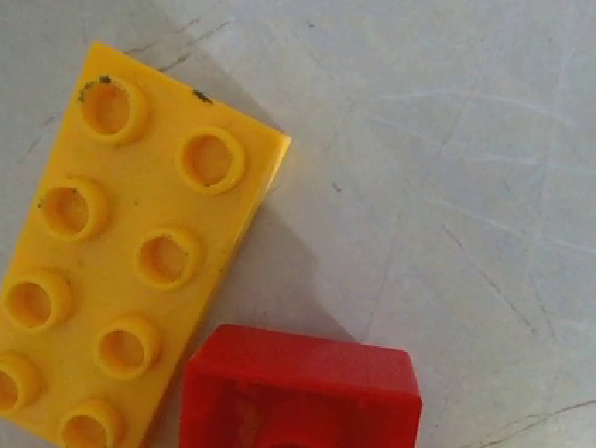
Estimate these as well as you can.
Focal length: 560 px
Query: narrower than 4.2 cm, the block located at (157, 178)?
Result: Yep
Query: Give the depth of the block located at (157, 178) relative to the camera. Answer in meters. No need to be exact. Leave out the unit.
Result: 0.08
